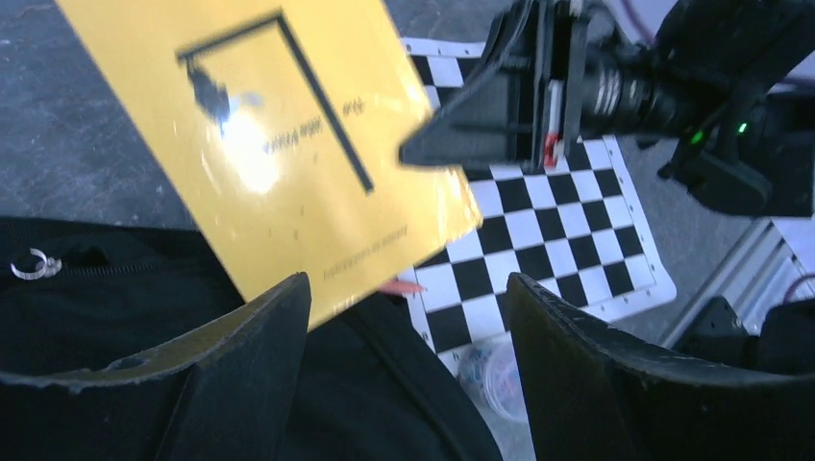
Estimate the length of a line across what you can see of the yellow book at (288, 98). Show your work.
Real size ≈ 14.8 cm
Opposite edges: (168, 175), (395, 32)
Size in pixels = sqrt((395 - 168)^2 + (175 - 32)^2) = 268 px
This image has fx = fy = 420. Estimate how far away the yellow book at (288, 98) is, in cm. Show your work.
Distance = focal length * real size / size in pixels = 420 * 14.8 / 268 = 23.2 cm
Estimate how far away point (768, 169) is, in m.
0.25
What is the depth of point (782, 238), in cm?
61.9
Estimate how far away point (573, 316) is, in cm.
10.2
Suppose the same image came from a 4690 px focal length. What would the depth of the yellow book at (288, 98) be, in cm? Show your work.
Distance = focal length * real size / size in pixels = 4690 * 14.8 / 268 = 259.0 cm
